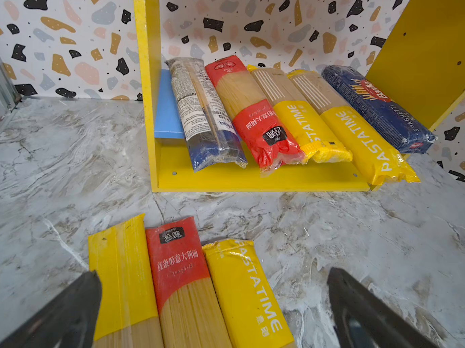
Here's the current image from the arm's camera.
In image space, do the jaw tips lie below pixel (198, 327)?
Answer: No.
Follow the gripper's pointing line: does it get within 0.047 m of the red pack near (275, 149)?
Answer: no
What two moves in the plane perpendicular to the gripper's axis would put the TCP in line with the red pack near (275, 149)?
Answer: To center the red pack near (275, 149) on the tool axis, the gripper moves 0.088 m right and 0.048 m down.
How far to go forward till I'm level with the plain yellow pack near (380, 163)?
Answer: Around 0.224 m forward.
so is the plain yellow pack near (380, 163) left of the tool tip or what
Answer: no
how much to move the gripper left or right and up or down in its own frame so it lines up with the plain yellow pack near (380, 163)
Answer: Move the gripper 0.241 m right and 0.067 m down.
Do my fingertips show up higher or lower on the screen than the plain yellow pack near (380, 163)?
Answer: The fingertips are lower in the picture.
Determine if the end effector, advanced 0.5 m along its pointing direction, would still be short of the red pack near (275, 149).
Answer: no
